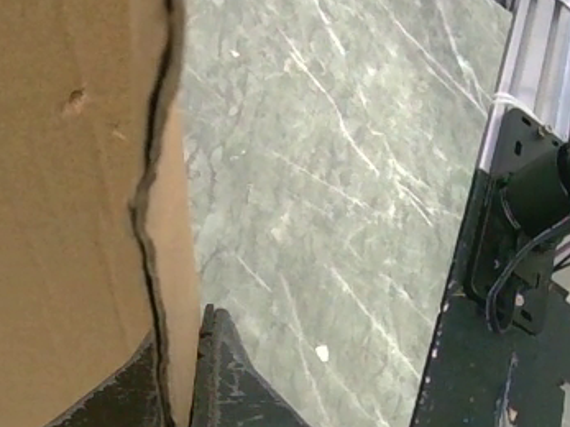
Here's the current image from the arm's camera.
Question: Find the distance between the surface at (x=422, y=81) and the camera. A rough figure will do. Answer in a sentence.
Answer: From the lens, the surface at (x=422, y=81) is about 0.60 meters away.

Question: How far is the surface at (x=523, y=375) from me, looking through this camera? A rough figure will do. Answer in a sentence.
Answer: Along the camera's viewing axis, the surface at (x=523, y=375) is 0.51 meters out.

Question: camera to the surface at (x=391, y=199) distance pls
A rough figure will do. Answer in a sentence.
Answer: The estimated depth of the surface at (x=391, y=199) from the camera is 0.52 meters.

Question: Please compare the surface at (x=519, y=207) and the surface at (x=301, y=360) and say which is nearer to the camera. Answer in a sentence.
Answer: Of the surface at (x=519, y=207) and the surface at (x=301, y=360), nearest the camera position is the surface at (x=301, y=360).

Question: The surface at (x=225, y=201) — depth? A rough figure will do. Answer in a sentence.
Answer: The scene depth at the surface at (x=225, y=201) is 0.45 meters.

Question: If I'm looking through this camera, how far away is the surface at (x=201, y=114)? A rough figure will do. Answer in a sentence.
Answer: The surface at (x=201, y=114) sits 0.47 meters from the camera.

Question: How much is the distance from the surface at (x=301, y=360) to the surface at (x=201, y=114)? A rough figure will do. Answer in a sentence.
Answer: distance from the surface at (x=301, y=360) to the surface at (x=201, y=114) is roughly 0.17 meters

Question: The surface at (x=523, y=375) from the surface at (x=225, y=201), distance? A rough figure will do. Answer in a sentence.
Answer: The segment joining the surface at (x=523, y=375) and the surface at (x=225, y=201) has a length of 0.25 meters.

